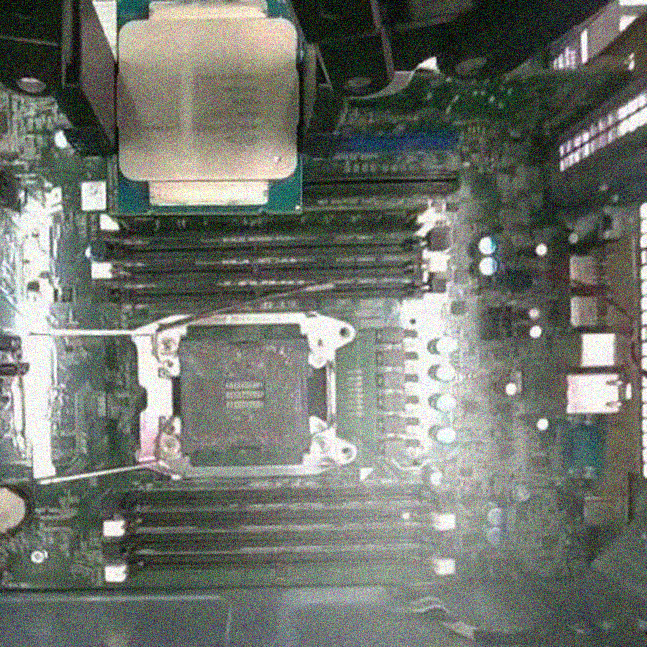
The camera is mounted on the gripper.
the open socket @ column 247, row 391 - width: 0.087 m.
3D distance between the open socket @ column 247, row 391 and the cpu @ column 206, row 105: 0.164 m.
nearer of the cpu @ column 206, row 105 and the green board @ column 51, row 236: The cpu.
